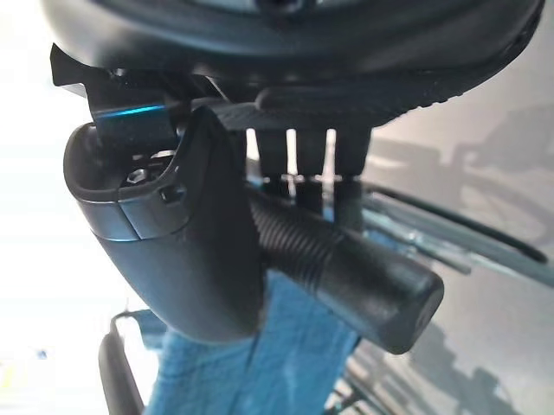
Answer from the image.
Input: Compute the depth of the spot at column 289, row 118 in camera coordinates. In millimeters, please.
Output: 94 mm.
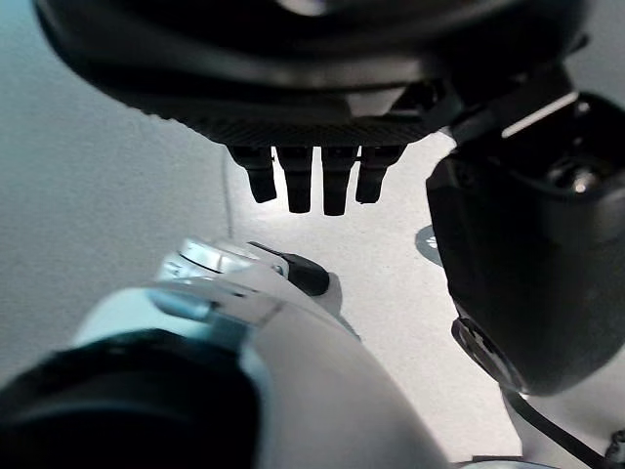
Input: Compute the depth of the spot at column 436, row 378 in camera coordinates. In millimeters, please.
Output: 595 mm.
